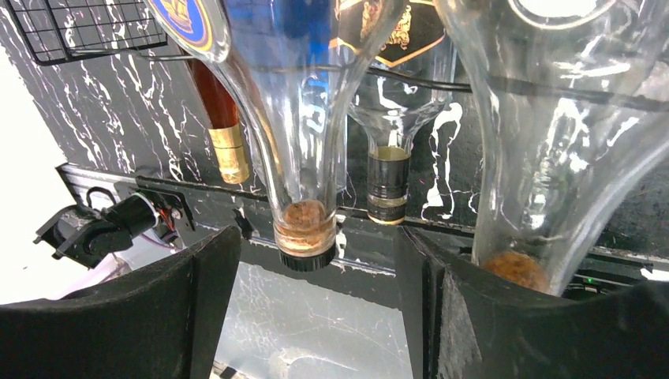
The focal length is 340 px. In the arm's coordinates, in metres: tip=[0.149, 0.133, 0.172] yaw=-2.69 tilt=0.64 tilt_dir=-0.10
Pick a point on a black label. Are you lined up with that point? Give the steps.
Black label: at (416, 35)
Where the gripper would land if lowered straight down: (324, 226)
Gap right in the picture ≈ 0.006 m
Gap up in the picture ≈ 0.070 m
Picture right, in the arm's axes = (cos(yaw), sin(yaw)) = (cos(-2.69), sin(-2.69)) = (-0.900, -0.436)
Picture up, in the arm's axes = (-sin(yaw), cos(yaw)) = (0.436, -0.900)
Move = gap right × picture right + gap up × picture up = 0.006 × (-0.900, -0.436) + 0.070 × (0.436, -0.900) = (0.025, -0.066) m
Target = tip + move = (0.149, 0.133) + (0.025, -0.066) = (0.174, 0.067) m
Length of the move = √(0.025² + (-0.066)²) = 0.071 m
Lined up (within 0.02 m)? 0.071 ≥ 0.02, so no
